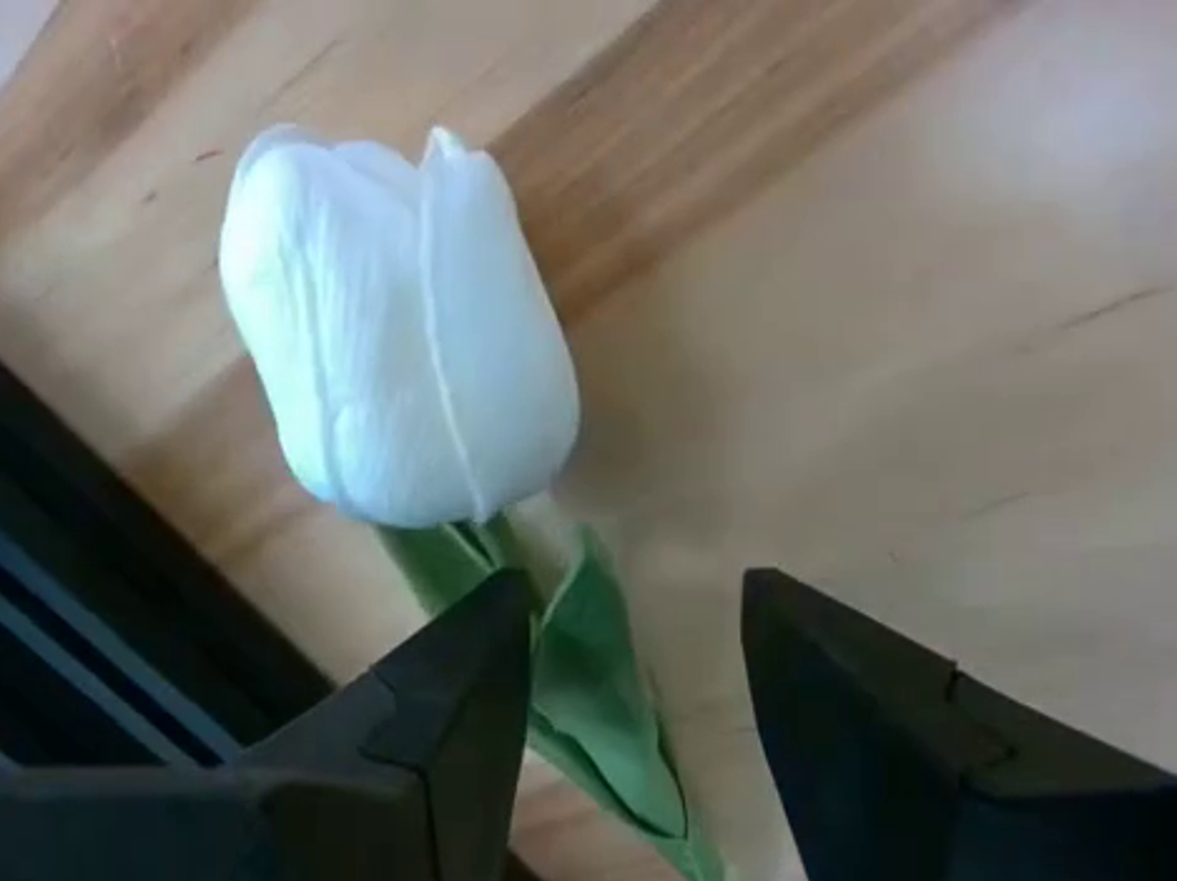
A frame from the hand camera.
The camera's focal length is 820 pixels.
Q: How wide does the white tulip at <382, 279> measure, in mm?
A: 31mm
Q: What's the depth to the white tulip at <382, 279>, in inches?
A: 3.1in
